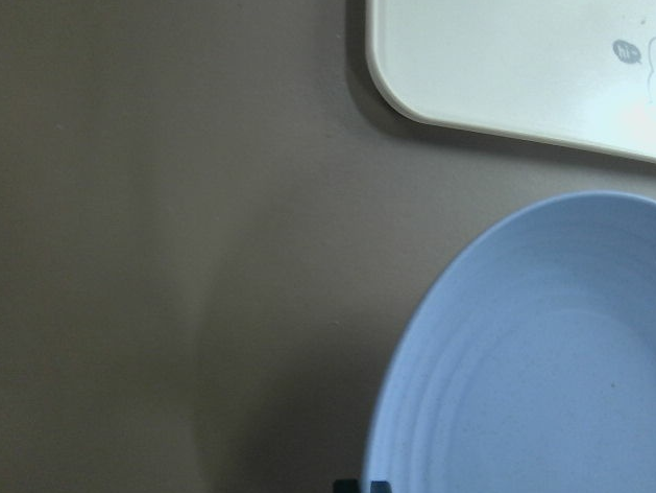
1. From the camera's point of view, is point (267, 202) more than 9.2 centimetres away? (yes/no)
Yes.
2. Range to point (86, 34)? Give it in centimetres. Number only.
18.6
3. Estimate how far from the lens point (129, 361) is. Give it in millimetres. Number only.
178
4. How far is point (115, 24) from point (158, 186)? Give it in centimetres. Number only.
6.6
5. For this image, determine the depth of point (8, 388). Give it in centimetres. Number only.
16.3
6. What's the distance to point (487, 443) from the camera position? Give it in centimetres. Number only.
17.9
